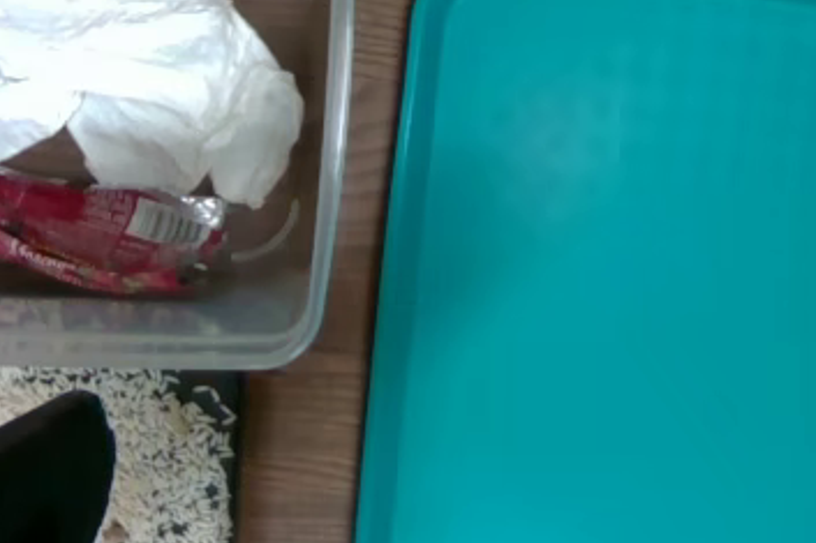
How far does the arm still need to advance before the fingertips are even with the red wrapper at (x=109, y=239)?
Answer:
19.2 cm from the fingertips.
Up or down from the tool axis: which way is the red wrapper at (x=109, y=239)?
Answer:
It's down.
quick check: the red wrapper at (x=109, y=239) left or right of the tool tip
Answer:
I'm going with left.
